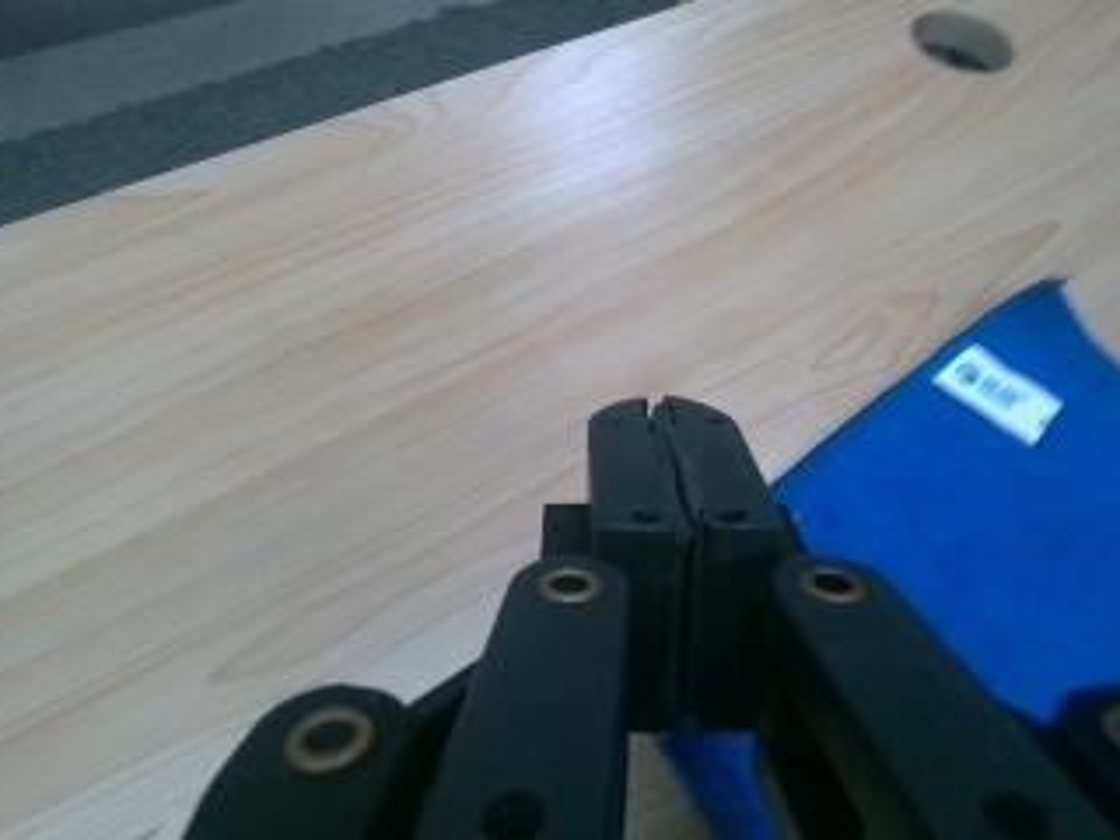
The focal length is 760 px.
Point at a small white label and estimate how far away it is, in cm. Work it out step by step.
Location: (978, 379)
Opposite edges: (953, 363), (1049, 425)
Size in the image = √((1049 - 953)² + (425 - 363)²) = 114 px
Real size ≈ 3.5 cm
Distance = focal length × real size / size in the image = 760 × 3.5 / 114 = 23.3 cm
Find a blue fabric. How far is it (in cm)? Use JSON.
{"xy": [1100, 561], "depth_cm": 21.6}
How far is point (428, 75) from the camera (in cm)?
123.7
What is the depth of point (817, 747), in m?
0.067
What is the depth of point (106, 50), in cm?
122.1
